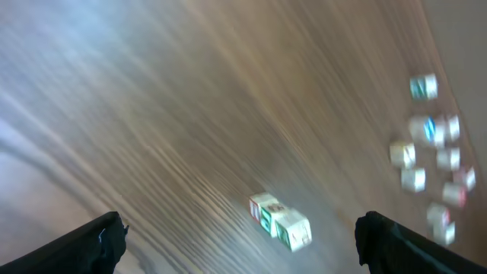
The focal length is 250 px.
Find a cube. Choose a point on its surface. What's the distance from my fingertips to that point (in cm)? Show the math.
Where the fingertips would meet: pixel (241, 225), depth ≈ 9.5 cm
Cube: pixel (293, 227), depth ≈ 28.0 cm
Forward = object depth − fingertip depth = 28.0 − 9.5 = 18.5 cm
Right of the fingertips ≈ 5.7 cm
Down from the fingertips ≈ 6.9 cm
Straight-line distance = √(forward² + right² + down²) = √(18.5² + 5.7² + 6.9²) = 20.6 cm
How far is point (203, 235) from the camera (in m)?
0.334
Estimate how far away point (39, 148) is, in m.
0.247
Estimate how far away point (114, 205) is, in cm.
28.3
